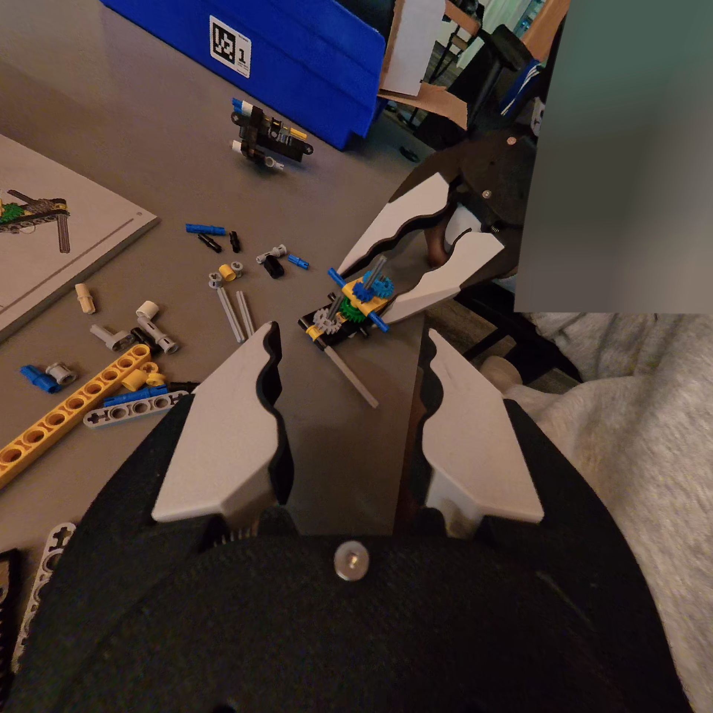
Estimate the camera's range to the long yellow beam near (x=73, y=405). ~12.6 centimeters
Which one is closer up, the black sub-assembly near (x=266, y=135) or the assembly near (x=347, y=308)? the assembly
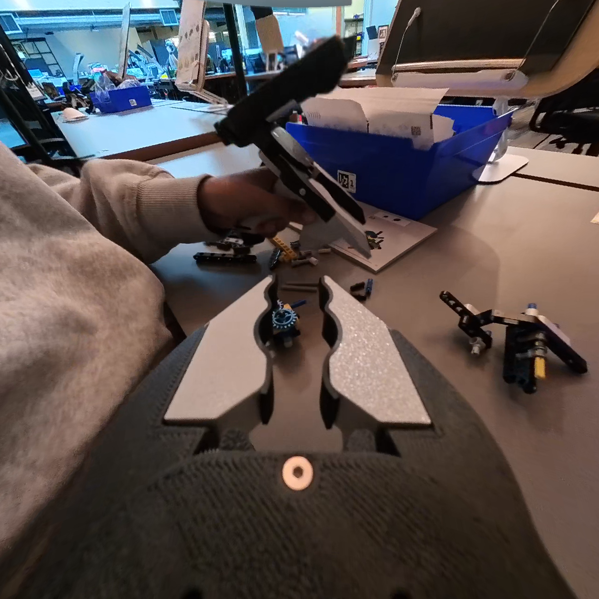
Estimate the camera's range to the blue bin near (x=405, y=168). ~32.4 centimeters
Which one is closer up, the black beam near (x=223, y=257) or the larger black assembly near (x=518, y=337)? the larger black assembly
